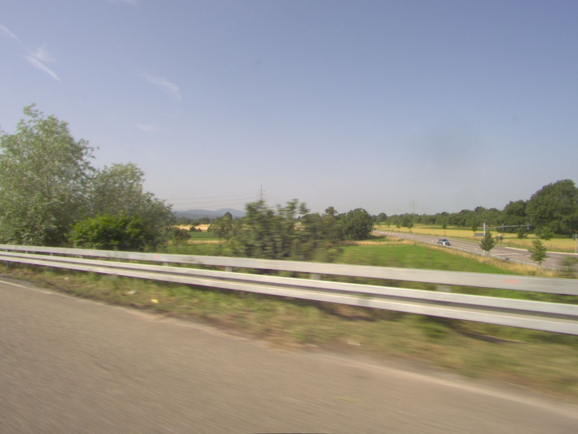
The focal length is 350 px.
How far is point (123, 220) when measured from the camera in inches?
684

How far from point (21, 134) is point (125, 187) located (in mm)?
5060

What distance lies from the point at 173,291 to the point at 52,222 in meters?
12.6

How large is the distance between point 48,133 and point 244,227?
526 inches

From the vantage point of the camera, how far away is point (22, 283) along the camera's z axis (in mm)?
10292

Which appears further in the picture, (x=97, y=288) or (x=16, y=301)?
(x=97, y=288)

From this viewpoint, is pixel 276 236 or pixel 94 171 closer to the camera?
pixel 276 236

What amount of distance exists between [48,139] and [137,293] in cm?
1309

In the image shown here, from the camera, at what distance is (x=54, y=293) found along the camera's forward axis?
8635 millimetres

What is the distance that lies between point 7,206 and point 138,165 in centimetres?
618

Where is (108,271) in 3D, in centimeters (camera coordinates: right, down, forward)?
(-459, 133, 902)

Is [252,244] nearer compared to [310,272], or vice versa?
[310,272]

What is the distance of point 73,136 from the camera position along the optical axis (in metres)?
18.0

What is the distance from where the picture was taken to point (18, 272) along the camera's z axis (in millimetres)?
12823

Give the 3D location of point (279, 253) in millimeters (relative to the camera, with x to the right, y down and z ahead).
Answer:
(-271, 967, 9746)

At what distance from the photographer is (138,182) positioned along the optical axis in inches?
770

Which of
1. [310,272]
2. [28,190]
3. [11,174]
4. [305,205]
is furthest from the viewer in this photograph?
[11,174]

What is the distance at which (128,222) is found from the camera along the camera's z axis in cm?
1764

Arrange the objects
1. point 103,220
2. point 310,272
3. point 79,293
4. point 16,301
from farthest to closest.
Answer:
point 103,220 → point 79,293 → point 16,301 → point 310,272

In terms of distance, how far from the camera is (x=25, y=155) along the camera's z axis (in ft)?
60.0

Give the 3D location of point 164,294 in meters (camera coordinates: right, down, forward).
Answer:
(-2.73, 1.64, 7.75)

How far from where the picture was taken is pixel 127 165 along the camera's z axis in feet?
63.8

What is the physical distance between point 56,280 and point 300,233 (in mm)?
7140
